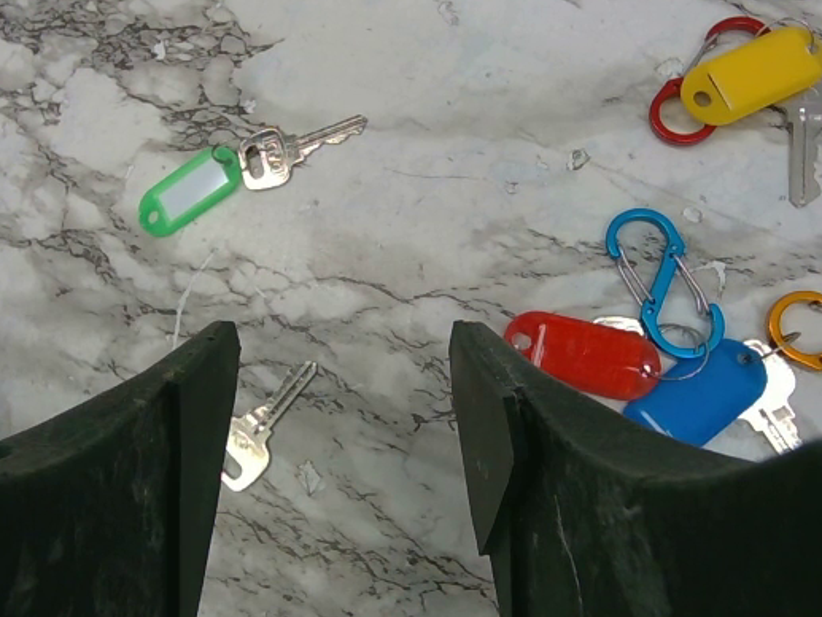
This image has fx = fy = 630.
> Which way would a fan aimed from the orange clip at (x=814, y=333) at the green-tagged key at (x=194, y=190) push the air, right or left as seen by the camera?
left
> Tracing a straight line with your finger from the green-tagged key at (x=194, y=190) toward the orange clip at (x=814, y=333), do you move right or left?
right
